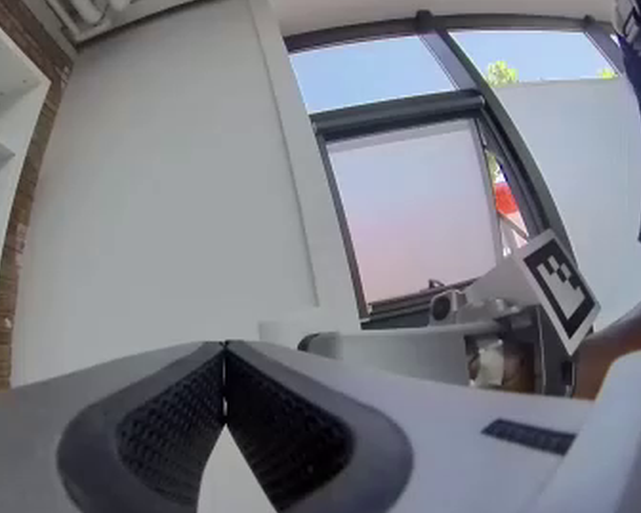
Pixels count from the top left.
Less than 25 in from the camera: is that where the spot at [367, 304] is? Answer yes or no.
No.

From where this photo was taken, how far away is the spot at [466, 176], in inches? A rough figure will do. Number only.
55

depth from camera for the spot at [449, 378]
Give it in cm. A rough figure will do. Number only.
14

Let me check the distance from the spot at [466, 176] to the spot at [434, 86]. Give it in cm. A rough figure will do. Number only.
54

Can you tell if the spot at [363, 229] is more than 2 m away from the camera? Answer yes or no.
No.

